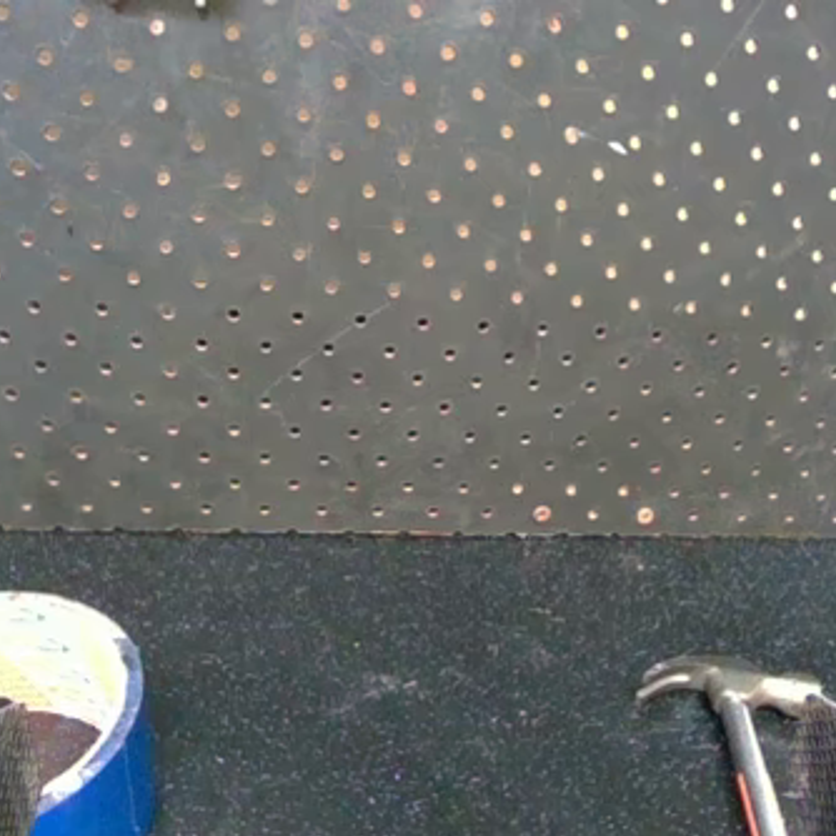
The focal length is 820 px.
**Question:** If the robot turned its wrist camera as little as possible so that the tape roll located at (16, 647) ended up dead centre, would it turn right or left?
a: right b: left
**Answer:** b

**Question:** If this photo were rotated 90 degrees clockwise, would the hammer located at (739, 689) be below or above the tape roll located at (16, 647)?
a: below b: above
**Answer:** a

